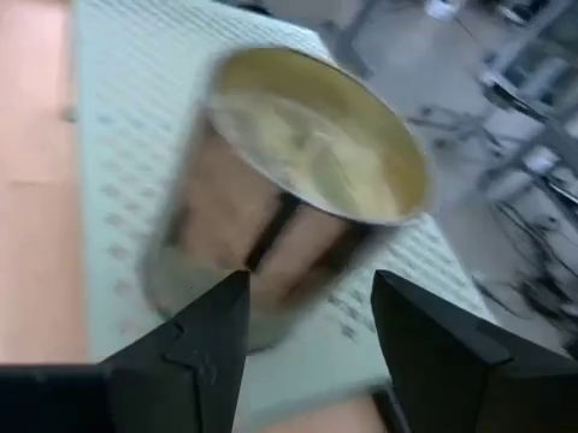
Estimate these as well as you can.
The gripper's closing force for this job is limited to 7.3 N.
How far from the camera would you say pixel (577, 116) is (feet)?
7.4 feet.
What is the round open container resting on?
A pale surface with rows of holes
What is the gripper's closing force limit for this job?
The closing force limit is 7.3 N.
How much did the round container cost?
I can't tell its price from the photo.
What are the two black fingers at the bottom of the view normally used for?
Gripping and picking up objects
